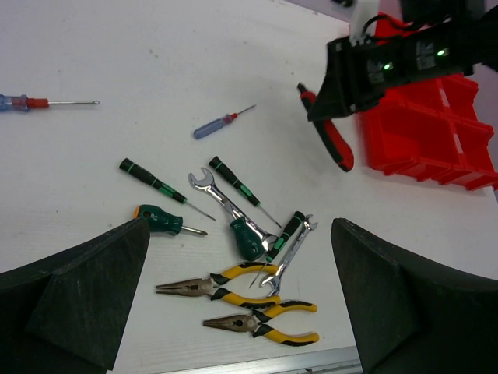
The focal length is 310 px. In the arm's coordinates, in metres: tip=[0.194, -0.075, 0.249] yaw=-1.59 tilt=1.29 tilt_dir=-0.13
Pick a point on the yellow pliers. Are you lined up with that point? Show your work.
Yellow pliers: at (194, 287)
Where the gripper would land if lowered vertically: (171, 279)
Gap right in the image ≈ 0.028 m
Gap up in the image ≈ -0.010 m
Image right, in the arm's axes = (cos(yaw), sin(yaw)) = (cos(-1.59), sin(-1.59)) = (-0.019, -1.000)
Image up, in the arm's axes = (-sin(yaw), cos(yaw)) = (1.000, -0.019)
Move = gap right × image right + gap up × image up = 0.028 × (-0.019, -1.000) + (-0.010) × (1.000, -0.019) = (-0.011, -0.028) m
New position = tip + move = (0.194, -0.075) + (-0.011, -0.028) = (0.183, -0.103) m
Distance to move = √((-0.011)² + (-0.028)²) = 0.030 m
Lined up (within 0.02 m)? 0.030 ≥ 0.02, so no
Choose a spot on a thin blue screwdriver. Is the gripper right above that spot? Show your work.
Thin blue screwdriver: at (219, 124)
Where the gripper would land if lowered vertically: (171, 279)
Gap right in the image ≈ 0.050 m
Gap up in the image ≈ 0.237 m
Image right, in the arm's axes = (cos(yaw), sin(yaw)) = (cos(-1.59), sin(-1.59)) = (-0.019, -1.000)
Image up, in the arm's axes = (-sin(yaw), cos(yaw)) = (1.000, -0.019)
Move = gap right × image right + gap up × image up = 0.050 × (-0.019, -1.000) + 0.237 × (1.000, -0.019) = (0.236, -0.055) m
New position = tip + move = (0.194, -0.075) + (0.236, -0.055) = (0.430, -0.130) m
Distance to move = √(0.236² + (-0.055)²) = 0.242 m
Lined up (within 0.02 m)? 0.242 ≥ 0.02, so no
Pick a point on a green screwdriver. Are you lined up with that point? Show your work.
Green screwdriver: at (161, 221)
Where the gripper would land if lowered vertically: (171, 279)
Gap right in the image ≈ -0.022 m
Gap up in the image ≈ 0.065 m
Image right, in the arm's axes = (cos(yaw), sin(yaw)) = (cos(-1.59), sin(-1.59)) = (-0.019, -1.000)
Image up, in the arm's axes = (-sin(yaw), cos(yaw)) = (1.000, -0.019)
Move = gap right × image right + gap up × image up = -0.022 × (-0.019, -1.000) + 0.065 × (1.000, -0.019) = (0.065, 0.021) m
New position = tip + move = (0.194, -0.075) + (0.065, 0.021) = (0.259, -0.054) m
Distance to move = √(0.065² + 0.021²) = 0.068 m
Lined up (within 0.02 m)? 0.068 ≥ 0.02, so no
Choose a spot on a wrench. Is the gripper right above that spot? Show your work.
Wrench: at (274, 280)
Where the gripper would land if lowered vertically: (171, 279)
Gap right in the image ≈ 0.142 m
Gap up in the image ≈ 0.003 m
Image right, in the arm's axes = (cos(yaw), sin(yaw)) = (cos(-1.59), sin(-1.59)) = (-0.019, -1.000)
Image up, in the arm's axes = (-sin(yaw), cos(yaw)) = (1.000, -0.019)
Move = gap right × image right + gap up × image up = 0.142 × (-0.019, -1.000) + 0.003 × (1.000, -0.019) = (0.000, -0.142) m
New position = tip + move = (0.194, -0.075) + (0.000, -0.142) = (0.194, -0.217) m
Distance to move = √(0.000² + (-0.142)²) = 0.142 m
Lined up (within 0.02 m)? 0.142 ≥ 0.02, so no
